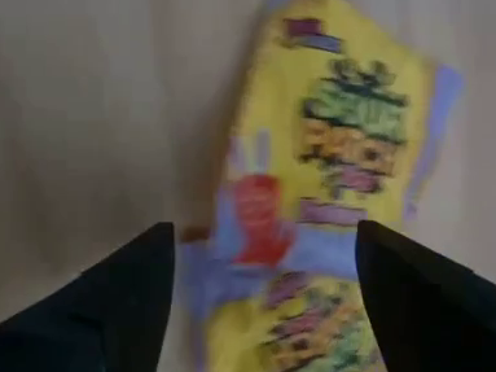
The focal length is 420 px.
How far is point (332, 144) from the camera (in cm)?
12.4
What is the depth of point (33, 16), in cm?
9.2
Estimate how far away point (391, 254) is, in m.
0.084
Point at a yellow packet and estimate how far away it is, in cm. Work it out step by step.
Pixel: (329, 165)
Edge pixels: (296, 269), (371, 20)
Size in pixels = √((371 - 296)² + (269 - 20)²) = 260 px
Actual size ≈ 7.8 cm
Depth = focal length · actual size / size in pixels = 420 · 7.8 / 260 = 12.6 cm
